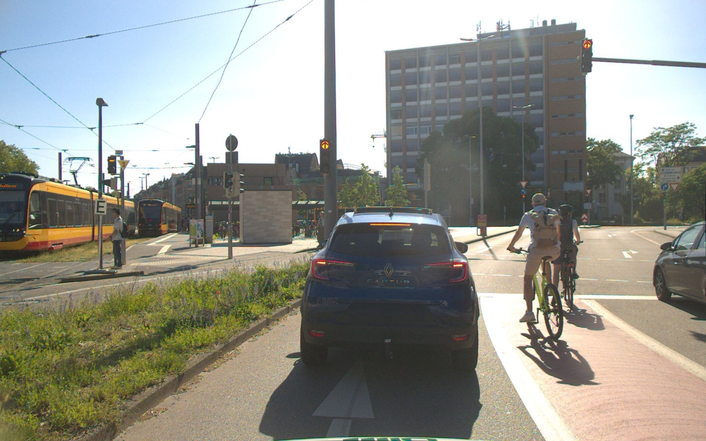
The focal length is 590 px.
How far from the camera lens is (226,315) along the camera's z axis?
8.02 metres

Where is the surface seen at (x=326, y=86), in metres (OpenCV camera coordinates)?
(-0.81, -3.12, 14.93)

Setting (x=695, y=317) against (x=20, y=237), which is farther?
(x=20, y=237)

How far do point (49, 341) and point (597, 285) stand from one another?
1108 cm

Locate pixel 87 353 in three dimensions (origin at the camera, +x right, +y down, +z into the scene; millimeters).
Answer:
(-2607, 1254, 5708)

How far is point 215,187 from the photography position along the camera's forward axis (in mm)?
60180

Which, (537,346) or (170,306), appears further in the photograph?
(170,306)

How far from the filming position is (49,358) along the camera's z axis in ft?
17.9

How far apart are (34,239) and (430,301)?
24.4 meters

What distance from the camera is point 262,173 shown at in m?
70.4

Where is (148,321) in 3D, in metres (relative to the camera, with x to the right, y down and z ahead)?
(-2.67, 1.27, 7.52)

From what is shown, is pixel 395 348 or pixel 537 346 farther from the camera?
pixel 537 346

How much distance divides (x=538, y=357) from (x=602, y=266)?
12485 millimetres

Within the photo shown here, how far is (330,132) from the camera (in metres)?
14.9

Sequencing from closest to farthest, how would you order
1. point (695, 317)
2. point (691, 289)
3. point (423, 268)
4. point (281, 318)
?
1. point (423, 268)
2. point (281, 318)
3. point (695, 317)
4. point (691, 289)

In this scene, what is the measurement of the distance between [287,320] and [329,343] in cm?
304

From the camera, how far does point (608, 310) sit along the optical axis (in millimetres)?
9819

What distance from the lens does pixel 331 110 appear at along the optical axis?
587 inches

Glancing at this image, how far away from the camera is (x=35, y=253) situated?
87.5 feet

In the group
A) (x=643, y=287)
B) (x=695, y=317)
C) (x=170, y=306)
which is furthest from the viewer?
(x=643, y=287)

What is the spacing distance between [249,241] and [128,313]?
81.6 ft

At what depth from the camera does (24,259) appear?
80.5ft

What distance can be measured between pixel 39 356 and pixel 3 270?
52.7ft
